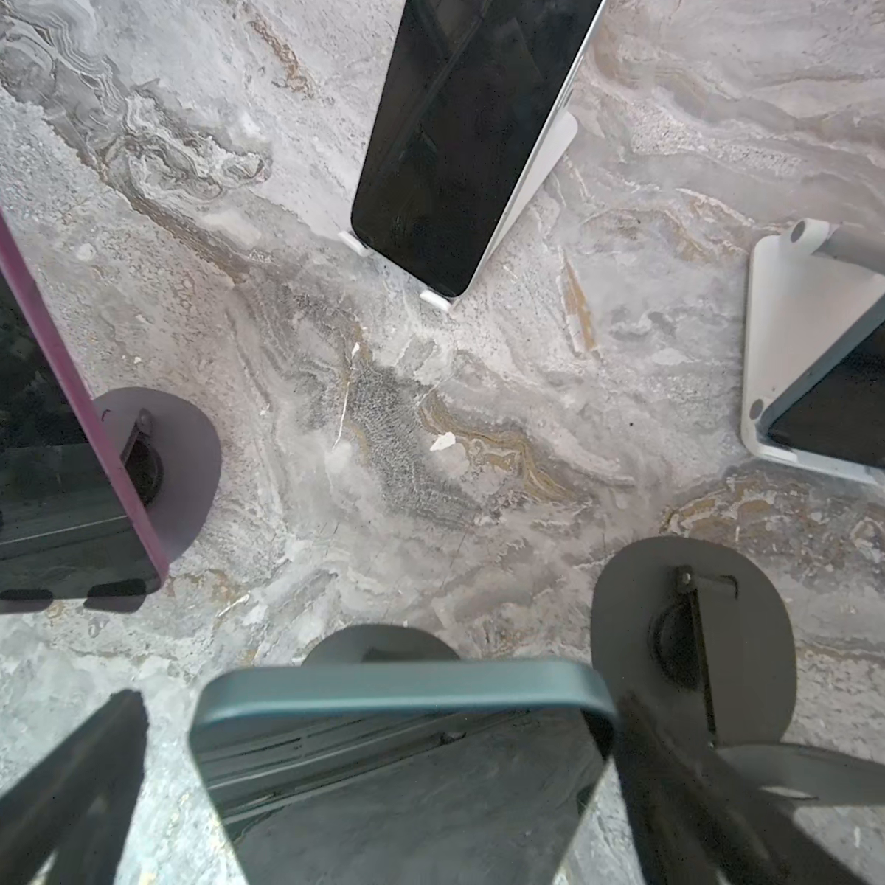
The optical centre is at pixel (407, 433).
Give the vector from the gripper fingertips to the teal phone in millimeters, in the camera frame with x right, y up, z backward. 9, -6, 7
